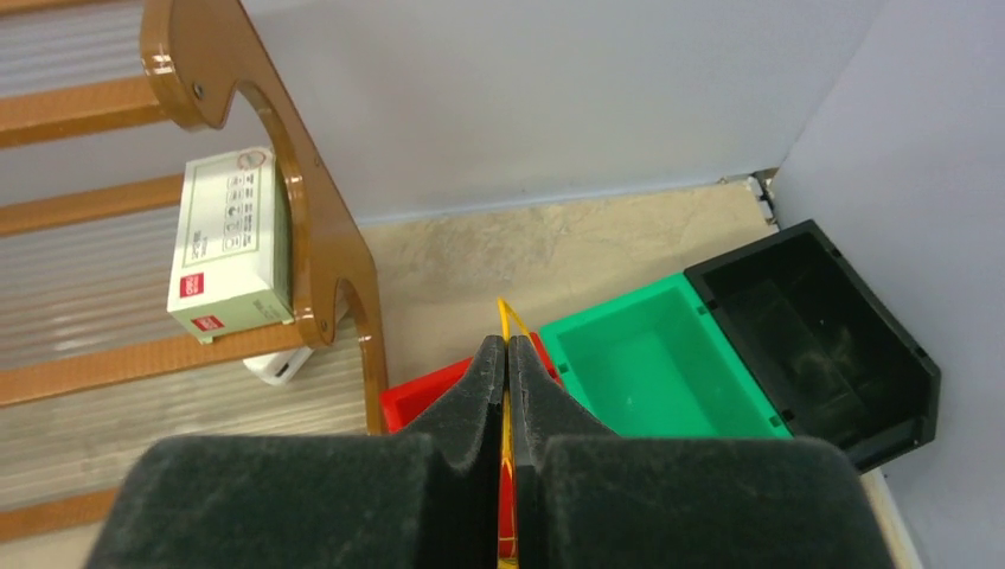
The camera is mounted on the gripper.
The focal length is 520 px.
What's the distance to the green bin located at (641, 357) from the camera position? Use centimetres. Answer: That's 43.9 cm.
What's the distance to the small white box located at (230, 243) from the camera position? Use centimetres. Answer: That's 27.9 cm.
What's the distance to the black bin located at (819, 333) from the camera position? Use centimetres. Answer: That's 43.8 cm.
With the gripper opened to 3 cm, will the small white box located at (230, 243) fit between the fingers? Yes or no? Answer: No
